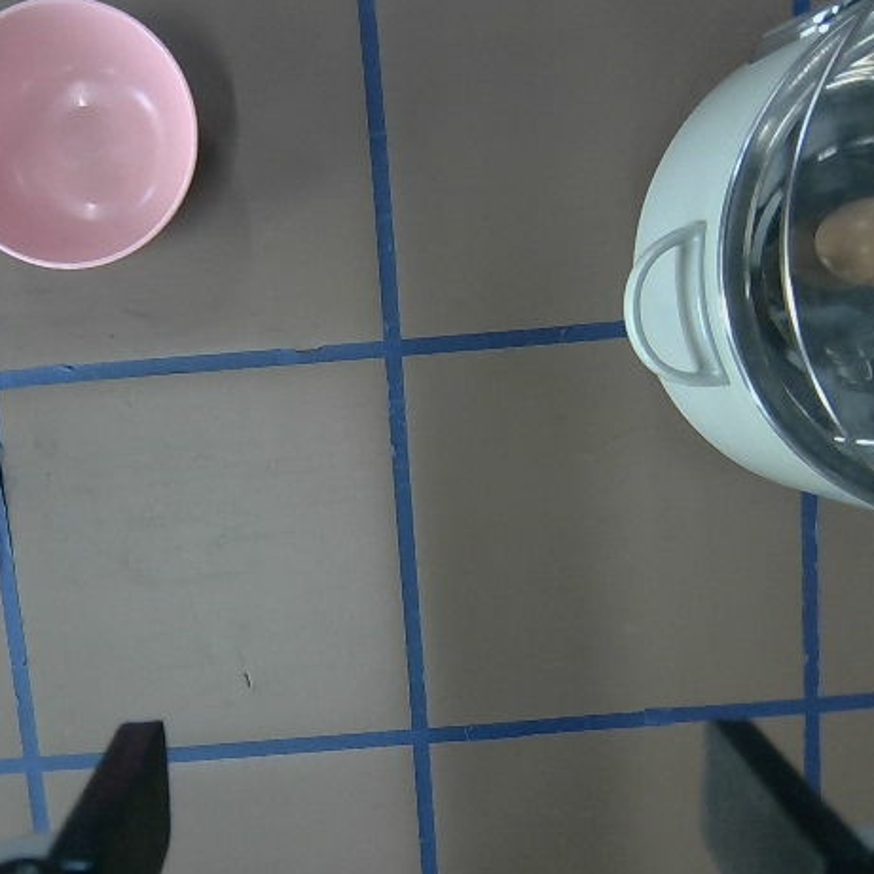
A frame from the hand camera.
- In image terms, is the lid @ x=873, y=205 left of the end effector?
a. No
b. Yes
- a. No
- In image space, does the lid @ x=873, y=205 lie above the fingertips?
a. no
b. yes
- b. yes
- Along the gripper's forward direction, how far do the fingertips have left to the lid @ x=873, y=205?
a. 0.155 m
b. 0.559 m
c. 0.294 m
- c. 0.294 m
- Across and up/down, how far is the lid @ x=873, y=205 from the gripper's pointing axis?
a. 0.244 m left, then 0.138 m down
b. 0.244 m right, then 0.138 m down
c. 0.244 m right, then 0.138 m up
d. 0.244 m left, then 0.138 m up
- c. 0.244 m right, then 0.138 m up
